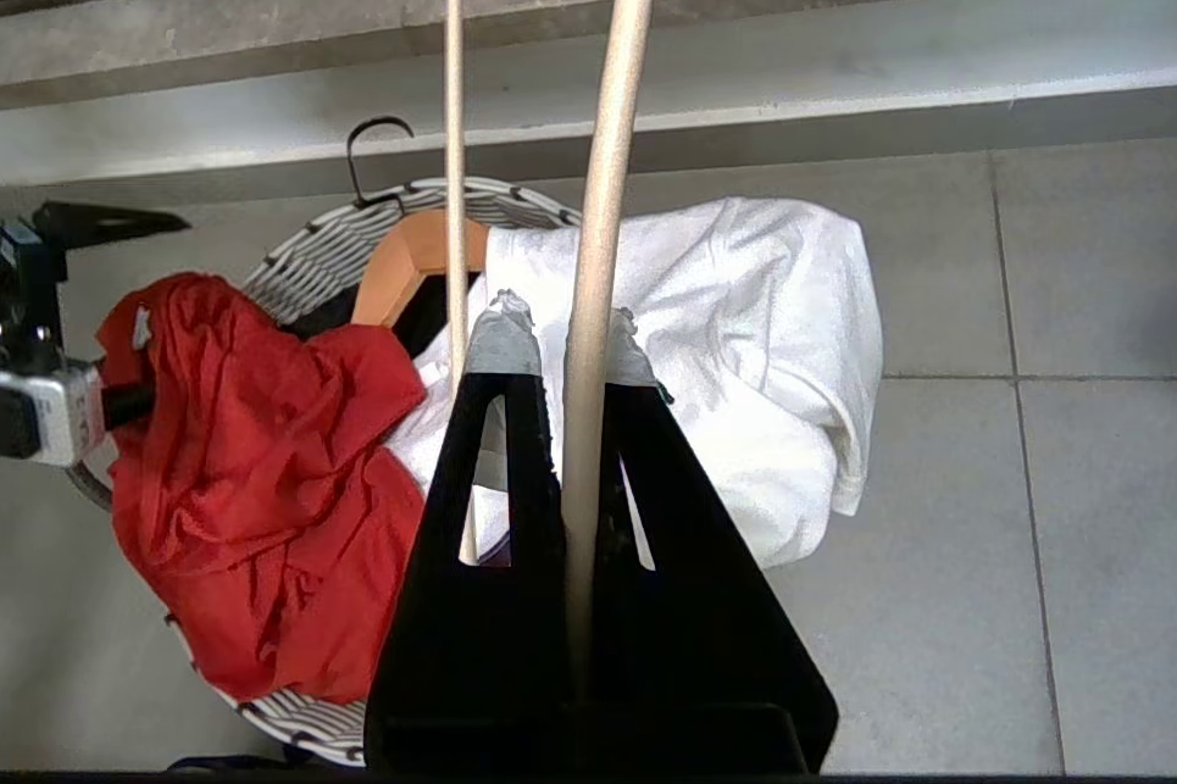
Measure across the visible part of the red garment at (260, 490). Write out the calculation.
Real size ≈ 21.6 cm
Edges: (258, 697), (262, 311)
Apparent size = √((262 - 258)² + (697 - 311)²) = 386 px
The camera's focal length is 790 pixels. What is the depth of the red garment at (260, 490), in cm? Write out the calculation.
Depth = focal length · real size / apparent size = 790 · 21.6 / 386 = 44.2 cm
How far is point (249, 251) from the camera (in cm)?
102.9
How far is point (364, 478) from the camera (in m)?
0.442
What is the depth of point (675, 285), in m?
0.345
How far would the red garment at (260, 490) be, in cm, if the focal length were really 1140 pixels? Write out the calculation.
Depth = focal length · real size / apparent size = 1140 · 21.6 / 386 = 63.8 cm
